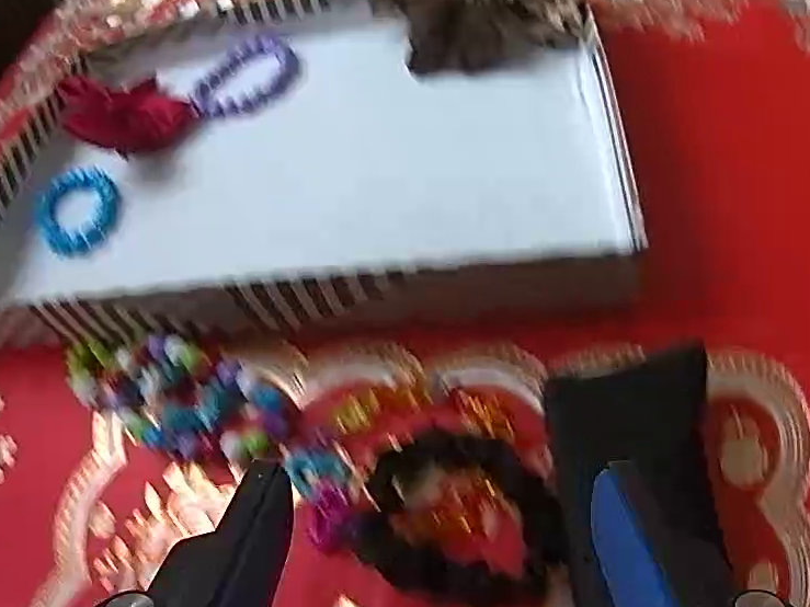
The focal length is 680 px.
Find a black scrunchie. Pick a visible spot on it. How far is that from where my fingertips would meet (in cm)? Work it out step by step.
Where the fingertips would meet: at (436, 493), depth ≈ 12.9 cm
Black scrunchie: at (477, 584), depth ≈ 19.0 cm
Forward = object depth − fingertip depth = 19.0 − 12.9 = 6.1 cm
Right of the fingertips ≈ 1.3 cm
Down from the fingertips ≈ 4.6 cm
Distance = √(forward² + right² + down²) = √(6.1² + 1.3² + 4.6²) = 7.7 cm
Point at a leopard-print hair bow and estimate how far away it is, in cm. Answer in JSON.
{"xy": [470, 15], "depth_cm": 32.8}
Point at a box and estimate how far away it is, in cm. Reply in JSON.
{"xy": [385, 194], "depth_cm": 30.0}
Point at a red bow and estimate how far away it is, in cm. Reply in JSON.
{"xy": [124, 119], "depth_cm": 34.3}
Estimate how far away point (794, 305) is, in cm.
23.1
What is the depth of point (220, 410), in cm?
24.6
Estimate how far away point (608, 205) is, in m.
0.27
